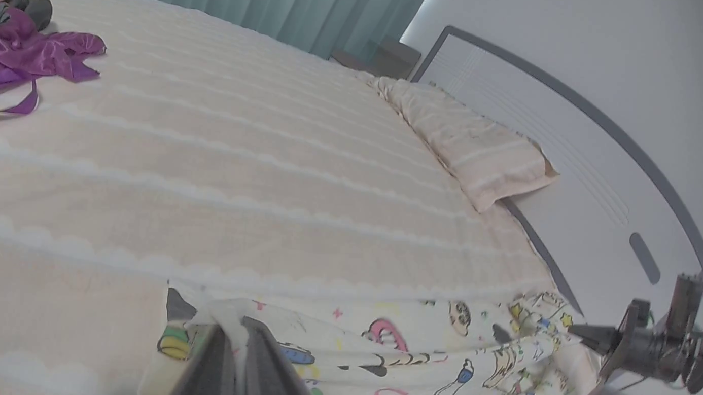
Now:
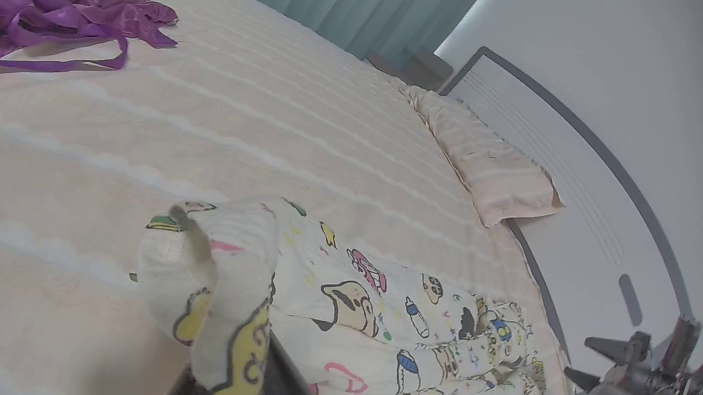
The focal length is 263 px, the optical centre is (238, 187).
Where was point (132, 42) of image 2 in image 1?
[46, 81]
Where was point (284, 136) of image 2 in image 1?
[218, 159]
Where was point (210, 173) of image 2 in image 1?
[112, 223]
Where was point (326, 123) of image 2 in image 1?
[277, 133]
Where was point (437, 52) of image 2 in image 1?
[403, 40]
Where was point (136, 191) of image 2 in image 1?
[20, 259]
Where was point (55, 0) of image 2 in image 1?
out of view
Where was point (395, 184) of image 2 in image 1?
[365, 189]
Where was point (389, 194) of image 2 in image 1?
[358, 203]
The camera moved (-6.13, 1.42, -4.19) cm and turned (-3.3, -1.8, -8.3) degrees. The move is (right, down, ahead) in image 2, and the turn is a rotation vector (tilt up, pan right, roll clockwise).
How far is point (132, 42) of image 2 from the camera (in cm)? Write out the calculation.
Same point in image 1: (46, 81)
Lens distortion: too large to triangulate
Depth by eye ≈ 30.8 cm
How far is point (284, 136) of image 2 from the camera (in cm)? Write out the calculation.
Same point in image 1: (218, 159)
Lens distortion: small
With the camera's turn undone = (218, 159) rotated by (3.3, 1.8, 8.3) degrees = (232, 142)
Disparity in x = 232 - 284 = -52 px
Pixels from centre = 232 - 238 = -6 px
Depth = (focal length * move right - pixels from centre * move ahead) / disparity = (263 * (-6.13) - (-6) * (-4.19)) / (-52) = (-1612.19 - 25.14) / (-52) = -1637.33 / (-52) = 31.5 cm
